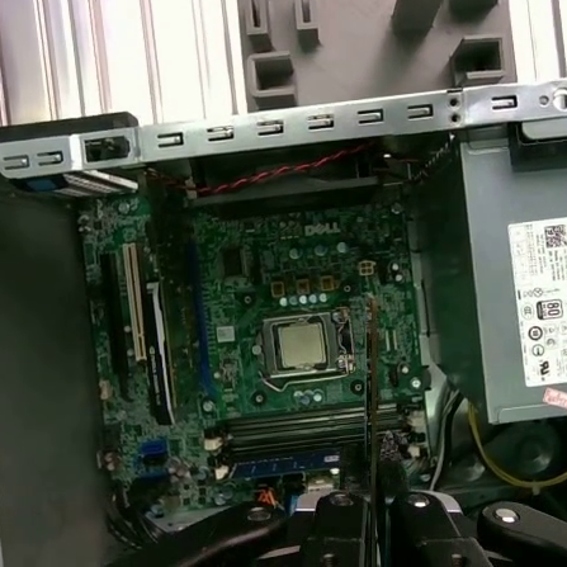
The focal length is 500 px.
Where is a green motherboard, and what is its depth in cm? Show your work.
Position in the image: (228, 322)
Edges: (97, 358), (416, 328)
Size in pixels = sqrt((416 - 97)^2 + (358 - 328)^2) = 320 px
Actual size: about 24.2 cm
Distance from the camera = focal length * actual size / size in pixels = 500 * 24.2 / 320 = 37.8 cm
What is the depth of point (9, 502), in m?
0.27
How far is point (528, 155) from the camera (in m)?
0.23
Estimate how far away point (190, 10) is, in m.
0.39
